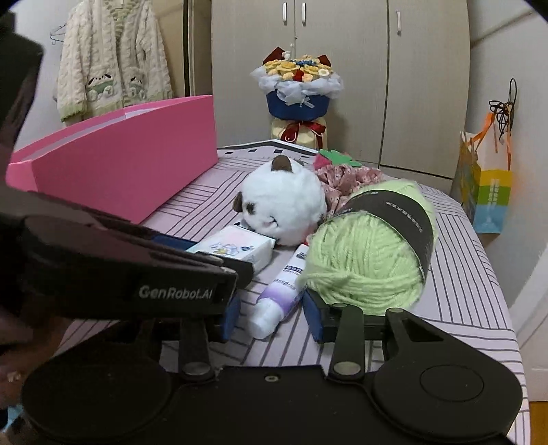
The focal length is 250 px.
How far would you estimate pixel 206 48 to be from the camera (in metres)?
1.014

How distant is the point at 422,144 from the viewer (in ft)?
2.748

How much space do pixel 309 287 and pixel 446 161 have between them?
1.038 metres

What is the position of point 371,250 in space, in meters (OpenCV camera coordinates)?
(0.052, 0.007, 0.125)

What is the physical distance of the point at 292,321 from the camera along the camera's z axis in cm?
15.7

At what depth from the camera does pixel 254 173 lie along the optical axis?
0.678 ft

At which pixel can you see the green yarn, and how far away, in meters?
[370, 253], 0.125 meters

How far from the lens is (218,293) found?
0.334 ft

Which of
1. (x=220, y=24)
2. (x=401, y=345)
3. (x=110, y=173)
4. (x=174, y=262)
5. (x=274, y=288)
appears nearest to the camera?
(x=401, y=345)

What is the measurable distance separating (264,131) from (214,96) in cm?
27.2

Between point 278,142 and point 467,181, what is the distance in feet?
1.794

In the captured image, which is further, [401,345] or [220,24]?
[220,24]

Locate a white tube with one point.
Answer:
(279, 298)

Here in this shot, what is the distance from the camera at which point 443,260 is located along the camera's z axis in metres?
0.206

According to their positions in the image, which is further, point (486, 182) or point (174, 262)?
point (486, 182)

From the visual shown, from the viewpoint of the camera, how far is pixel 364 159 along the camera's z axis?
3.109 feet

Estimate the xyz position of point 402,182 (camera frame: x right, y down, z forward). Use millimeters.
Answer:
(99, -40, 171)

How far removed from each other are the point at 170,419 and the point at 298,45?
1.063 meters

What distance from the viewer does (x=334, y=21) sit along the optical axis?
0.676 metres
